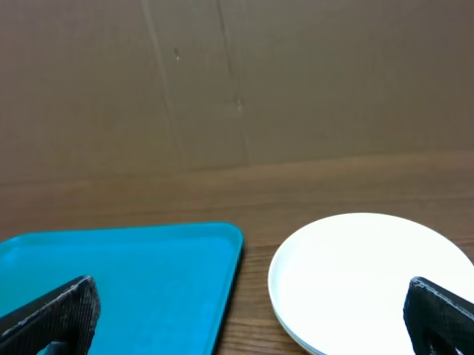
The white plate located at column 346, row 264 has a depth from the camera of 34.6 centimeters.
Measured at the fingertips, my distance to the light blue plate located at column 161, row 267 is 34.1 centimeters.
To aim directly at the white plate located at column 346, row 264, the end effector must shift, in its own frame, down.
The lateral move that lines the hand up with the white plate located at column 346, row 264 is 10.3 centimeters right.
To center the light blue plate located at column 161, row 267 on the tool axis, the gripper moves 11.4 centimeters left and 20.3 centimeters down.
